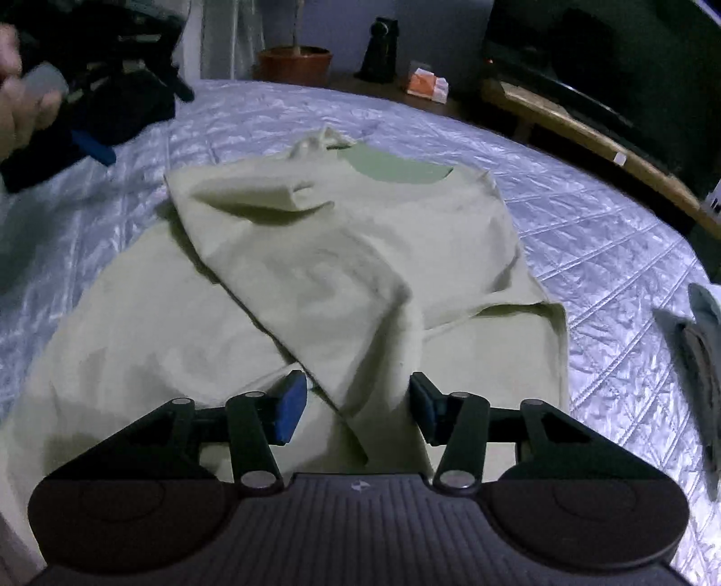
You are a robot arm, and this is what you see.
(1) Depth to the pale yellow-green shirt @ x=343, y=271, please. Reply in plain English.
Solution: The pale yellow-green shirt @ x=343, y=271 appears at a camera distance of 205 mm.
(2) Depth to the surface at x=225, y=64, please. Reply in plain English.
Solution: The surface at x=225, y=64 appears at a camera distance of 892 mm.
(3) Depth to the surface at x=347, y=414, please. Reply in plain English.
Solution: The surface at x=347, y=414 appears at a camera distance of 153 mm.
(4) Depth to the terracotta plant pot @ x=295, y=63, please. Reply in plain English.
Solution: The terracotta plant pot @ x=295, y=63 appears at a camera distance of 822 mm.
(5) Depth to the surface at x=405, y=146, please. Reply in plain English.
Solution: The surface at x=405, y=146 appears at a camera distance of 373 mm.
(6) Depth to the bed @ x=586, y=217, please. Reply in plain English.
Solution: The bed @ x=586, y=217 appears at a camera distance of 351 mm.
(7) hey which is further back, the surface at x=245, y=423 or the surface at x=248, y=84
Reply in plain English.
Solution: Given the surface at x=245, y=423 and the surface at x=248, y=84, the farther one from the lens is the surface at x=248, y=84.
(8) Find the real distance, not the image one, between the pale yellow-green shirt @ x=343, y=271 and the bed @ x=586, y=217. Reply in plain English.
Solution: The pale yellow-green shirt @ x=343, y=271 and the bed @ x=586, y=217 sit about 348 mm from each other.
